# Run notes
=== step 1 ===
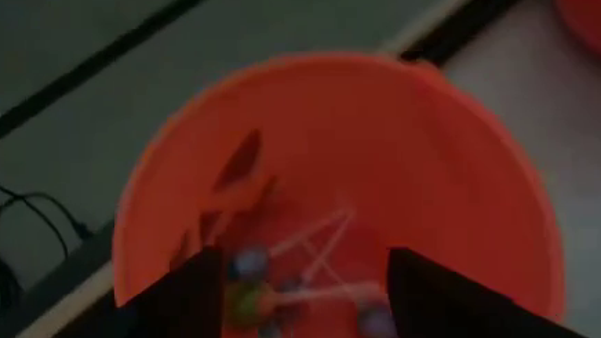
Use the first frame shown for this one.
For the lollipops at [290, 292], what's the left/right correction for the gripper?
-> Left 0.001 m
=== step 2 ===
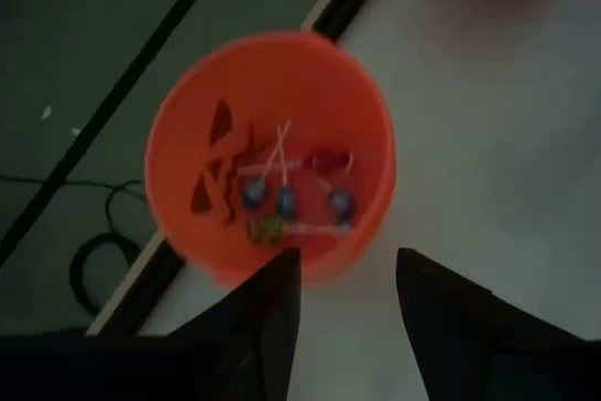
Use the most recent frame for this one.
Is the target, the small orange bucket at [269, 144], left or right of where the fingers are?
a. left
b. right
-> a
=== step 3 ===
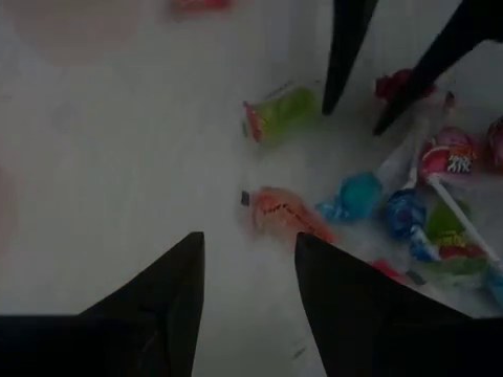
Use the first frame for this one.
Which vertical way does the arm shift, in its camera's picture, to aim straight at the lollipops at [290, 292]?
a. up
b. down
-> b
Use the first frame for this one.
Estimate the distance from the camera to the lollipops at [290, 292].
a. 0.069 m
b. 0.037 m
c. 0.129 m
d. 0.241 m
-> d
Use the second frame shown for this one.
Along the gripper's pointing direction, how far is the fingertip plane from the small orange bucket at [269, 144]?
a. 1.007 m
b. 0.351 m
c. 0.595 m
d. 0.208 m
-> d
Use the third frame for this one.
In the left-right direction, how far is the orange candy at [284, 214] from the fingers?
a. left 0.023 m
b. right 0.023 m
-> b
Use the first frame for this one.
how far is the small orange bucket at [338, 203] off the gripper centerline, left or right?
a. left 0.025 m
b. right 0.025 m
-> b
